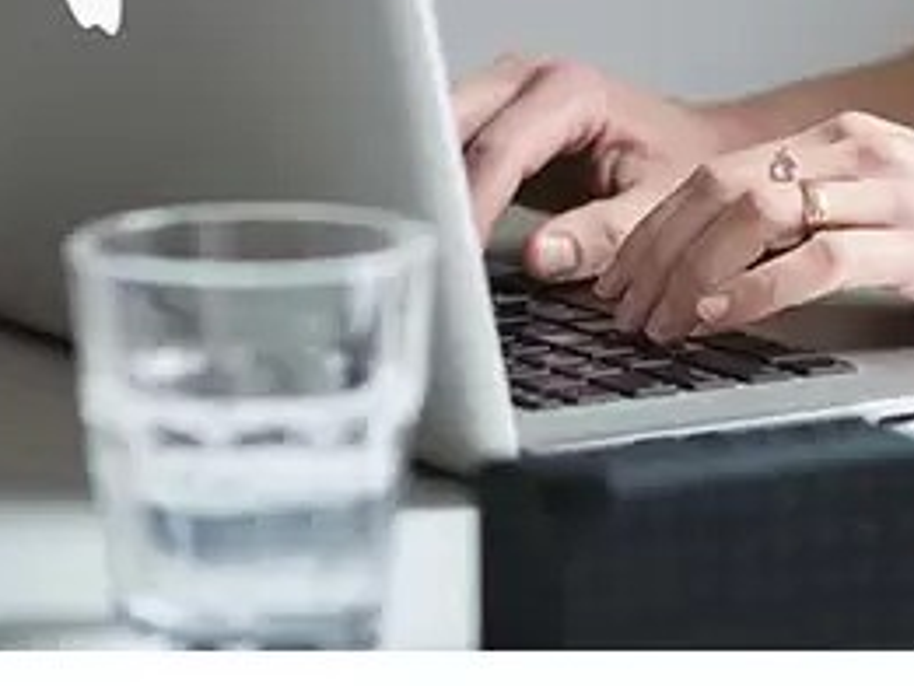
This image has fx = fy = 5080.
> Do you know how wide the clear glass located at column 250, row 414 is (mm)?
~71 mm.
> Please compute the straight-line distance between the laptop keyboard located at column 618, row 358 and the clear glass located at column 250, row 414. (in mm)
~177 mm.
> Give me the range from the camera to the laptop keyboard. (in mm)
~1236 mm.
